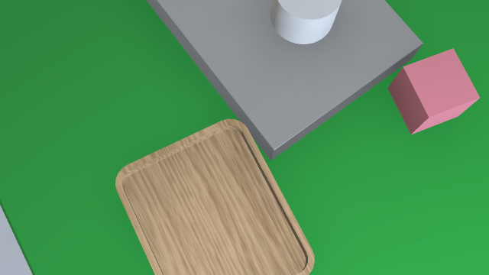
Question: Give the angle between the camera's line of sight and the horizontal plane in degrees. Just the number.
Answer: 73

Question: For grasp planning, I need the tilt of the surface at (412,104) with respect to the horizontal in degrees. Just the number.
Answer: 90

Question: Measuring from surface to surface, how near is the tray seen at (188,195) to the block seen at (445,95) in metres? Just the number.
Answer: 0.107

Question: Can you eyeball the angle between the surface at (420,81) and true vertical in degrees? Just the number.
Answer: 90

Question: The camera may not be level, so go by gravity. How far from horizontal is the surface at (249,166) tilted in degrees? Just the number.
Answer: 0

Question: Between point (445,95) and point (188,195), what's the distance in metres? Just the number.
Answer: 0.186

